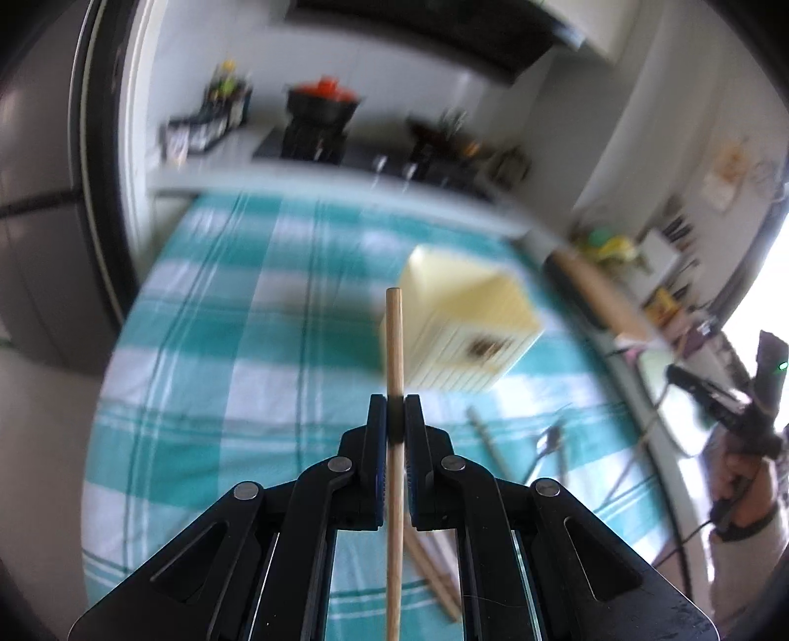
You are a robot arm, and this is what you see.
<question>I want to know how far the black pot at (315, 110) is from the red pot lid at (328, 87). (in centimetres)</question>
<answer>8.2</answer>
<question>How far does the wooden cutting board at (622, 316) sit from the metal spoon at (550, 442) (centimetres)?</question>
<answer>44.4</answer>
